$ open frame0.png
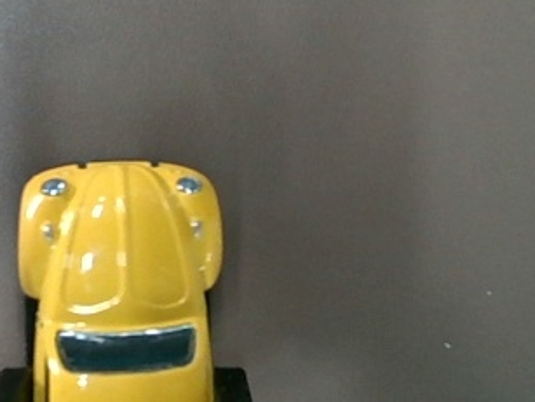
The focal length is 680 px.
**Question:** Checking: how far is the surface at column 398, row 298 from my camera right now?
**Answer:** 194 millimetres.

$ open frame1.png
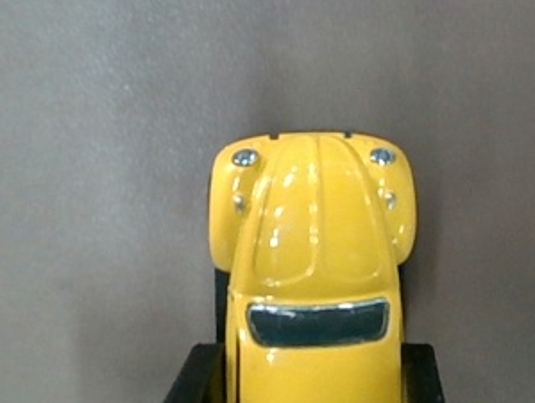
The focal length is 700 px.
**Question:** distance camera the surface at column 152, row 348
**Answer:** 180 millimetres.

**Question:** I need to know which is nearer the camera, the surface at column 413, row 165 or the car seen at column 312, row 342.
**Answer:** The car seen at column 312, row 342.

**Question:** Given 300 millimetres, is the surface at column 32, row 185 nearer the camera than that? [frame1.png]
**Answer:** Yes.

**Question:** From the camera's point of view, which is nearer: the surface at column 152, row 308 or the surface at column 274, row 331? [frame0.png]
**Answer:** The surface at column 152, row 308.

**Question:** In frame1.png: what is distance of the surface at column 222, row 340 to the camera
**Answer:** 175 millimetres.

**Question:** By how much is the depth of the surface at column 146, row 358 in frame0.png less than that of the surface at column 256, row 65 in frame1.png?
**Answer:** 27 millimetres.

